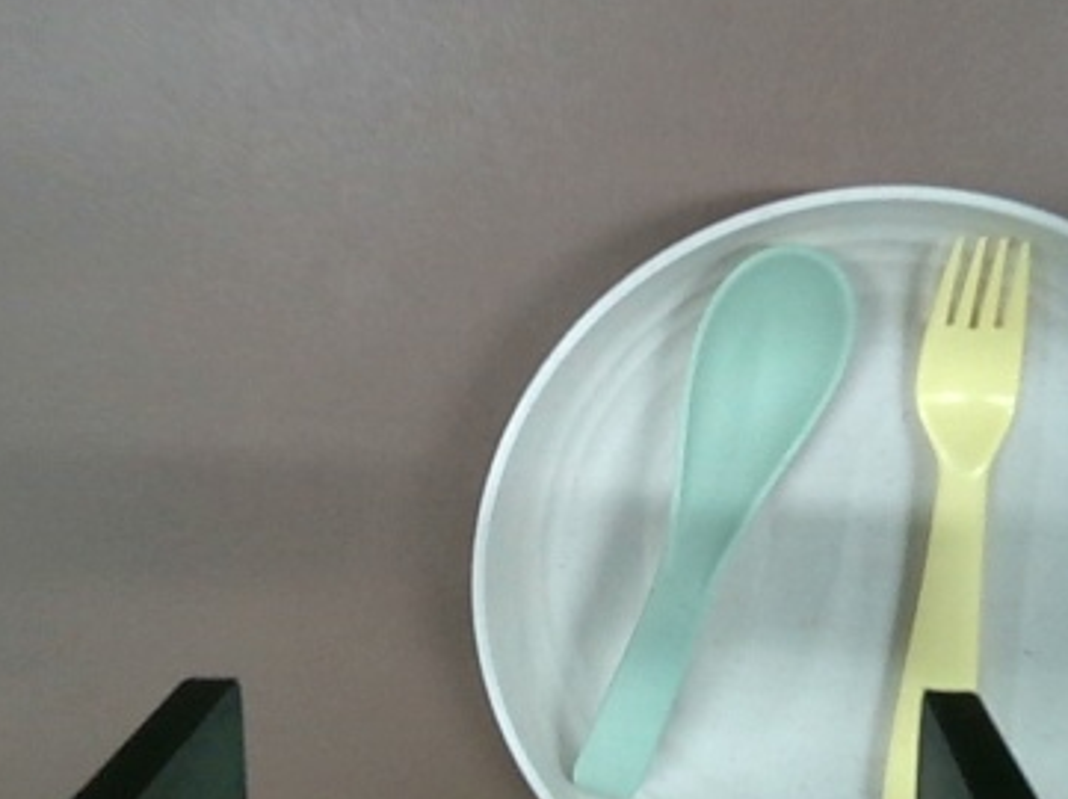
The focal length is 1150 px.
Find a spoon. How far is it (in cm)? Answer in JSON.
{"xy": [779, 321], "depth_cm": 28.7}
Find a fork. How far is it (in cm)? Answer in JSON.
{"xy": [971, 344], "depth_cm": 28.7}
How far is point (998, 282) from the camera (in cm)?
28.3
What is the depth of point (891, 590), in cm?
30.3
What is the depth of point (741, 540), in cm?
30.1
